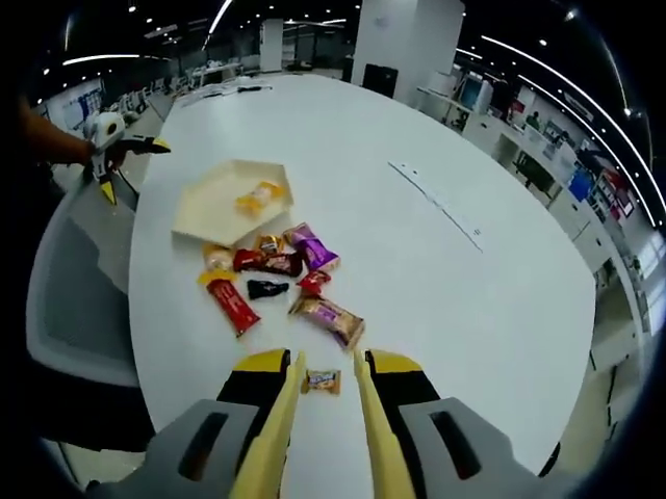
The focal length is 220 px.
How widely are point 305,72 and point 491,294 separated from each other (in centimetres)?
669.1

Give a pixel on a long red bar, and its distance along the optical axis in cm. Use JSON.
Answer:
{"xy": [231, 306], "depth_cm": 23.3}

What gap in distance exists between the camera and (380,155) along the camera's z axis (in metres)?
0.505

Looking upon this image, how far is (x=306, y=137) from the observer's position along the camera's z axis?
53.2 centimetres

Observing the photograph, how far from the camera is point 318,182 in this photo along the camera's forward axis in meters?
0.406

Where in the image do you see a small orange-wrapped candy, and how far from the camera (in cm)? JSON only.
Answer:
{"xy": [322, 382], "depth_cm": 20.1}

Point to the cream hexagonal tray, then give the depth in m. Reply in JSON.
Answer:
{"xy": [203, 208], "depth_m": 0.335}

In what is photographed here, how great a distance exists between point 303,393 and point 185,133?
0.821 m

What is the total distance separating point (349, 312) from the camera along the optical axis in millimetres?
257

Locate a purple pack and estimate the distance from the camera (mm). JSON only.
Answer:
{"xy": [312, 251], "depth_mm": 287}

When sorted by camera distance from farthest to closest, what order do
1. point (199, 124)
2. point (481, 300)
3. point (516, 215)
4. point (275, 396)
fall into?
point (199, 124) → point (516, 215) → point (481, 300) → point (275, 396)

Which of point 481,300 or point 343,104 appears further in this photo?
point 343,104

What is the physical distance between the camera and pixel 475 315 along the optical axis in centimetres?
26.3

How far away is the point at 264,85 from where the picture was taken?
99.9 cm

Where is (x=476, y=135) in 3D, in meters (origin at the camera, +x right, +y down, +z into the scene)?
(1.465, -1.191, 1.583)

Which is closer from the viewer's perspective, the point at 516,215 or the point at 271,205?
the point at 271,205

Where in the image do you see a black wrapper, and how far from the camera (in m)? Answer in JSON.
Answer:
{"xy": [269, 290], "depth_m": 0.254}

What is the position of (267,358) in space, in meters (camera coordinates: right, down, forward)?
(-0.028, 0.047, 0.091)

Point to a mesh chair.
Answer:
(73, 312)

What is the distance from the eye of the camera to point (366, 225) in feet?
1.141

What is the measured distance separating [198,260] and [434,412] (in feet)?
1.054

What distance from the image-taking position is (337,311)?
239 mm

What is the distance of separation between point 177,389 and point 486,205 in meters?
0.691
